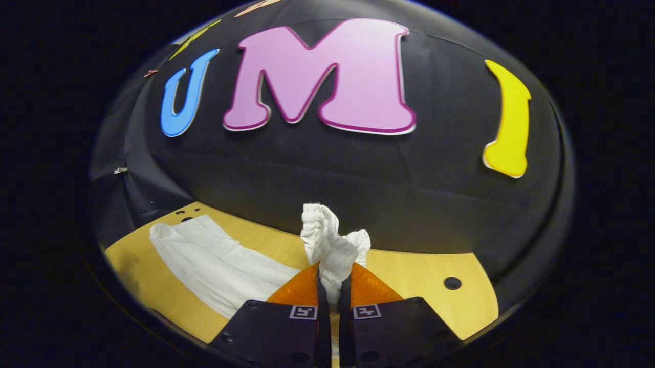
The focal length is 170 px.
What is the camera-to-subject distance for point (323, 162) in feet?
0.972

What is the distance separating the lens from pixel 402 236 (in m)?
0.363

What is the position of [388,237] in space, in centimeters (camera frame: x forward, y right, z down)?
(37.5, 15.0, 14.0)

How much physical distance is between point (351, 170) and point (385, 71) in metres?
0.206

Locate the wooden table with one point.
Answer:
[450,308]

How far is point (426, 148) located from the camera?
0.230 metres

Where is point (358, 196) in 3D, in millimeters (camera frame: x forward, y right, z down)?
(322, 60, 19)

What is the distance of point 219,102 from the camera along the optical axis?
0.268 metres

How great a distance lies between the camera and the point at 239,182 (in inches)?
15.36

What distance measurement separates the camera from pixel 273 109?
26.0 centimetres

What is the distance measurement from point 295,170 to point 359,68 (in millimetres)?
249

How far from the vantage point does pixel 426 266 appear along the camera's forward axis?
1.390 feet

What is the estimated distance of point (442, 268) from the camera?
404 millimetres

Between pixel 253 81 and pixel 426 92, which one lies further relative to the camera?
pixel 253 81

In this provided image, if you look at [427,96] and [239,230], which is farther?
[239,230]

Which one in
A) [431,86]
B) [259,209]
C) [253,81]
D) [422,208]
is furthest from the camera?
[259,209]

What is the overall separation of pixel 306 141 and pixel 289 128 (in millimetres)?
42

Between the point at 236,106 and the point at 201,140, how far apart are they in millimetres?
180
